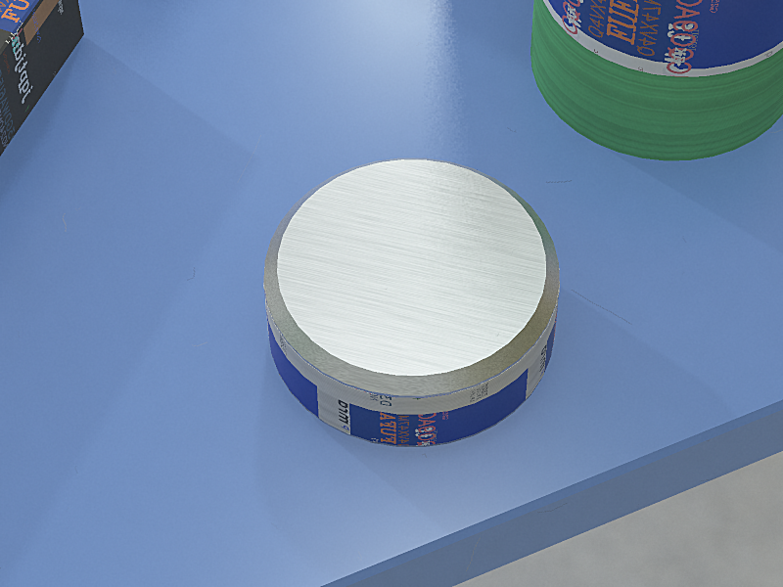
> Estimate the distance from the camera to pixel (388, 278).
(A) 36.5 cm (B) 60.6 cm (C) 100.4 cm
(B) 60.6 cm
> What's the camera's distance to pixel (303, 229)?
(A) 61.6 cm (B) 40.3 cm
(A) 61.6 cm
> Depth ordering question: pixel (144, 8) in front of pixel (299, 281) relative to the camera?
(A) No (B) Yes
(A) No
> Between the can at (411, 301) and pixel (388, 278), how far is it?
1.1 cm.
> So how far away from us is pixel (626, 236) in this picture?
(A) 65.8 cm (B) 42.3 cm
(A) 65.8 cm
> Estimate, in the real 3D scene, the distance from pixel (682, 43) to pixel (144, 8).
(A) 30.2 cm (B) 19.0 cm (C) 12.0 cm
(B) 19.0 cm
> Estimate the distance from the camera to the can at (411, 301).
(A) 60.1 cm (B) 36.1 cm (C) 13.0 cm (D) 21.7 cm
(A) 60.1 cm
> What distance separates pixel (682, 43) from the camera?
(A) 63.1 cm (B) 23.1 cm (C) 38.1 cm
(A) 63.1 cm
